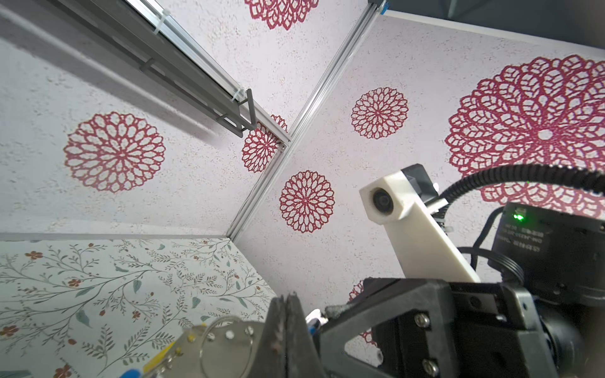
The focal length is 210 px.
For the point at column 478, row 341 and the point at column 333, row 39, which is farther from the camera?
The point at column 333, row 39
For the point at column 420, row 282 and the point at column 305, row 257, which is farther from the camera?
The point at column 305, row 257
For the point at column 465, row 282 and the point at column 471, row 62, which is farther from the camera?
The point at column 471, row 62
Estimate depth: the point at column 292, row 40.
About 23.6 in
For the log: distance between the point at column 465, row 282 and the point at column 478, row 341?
About 1.3 in
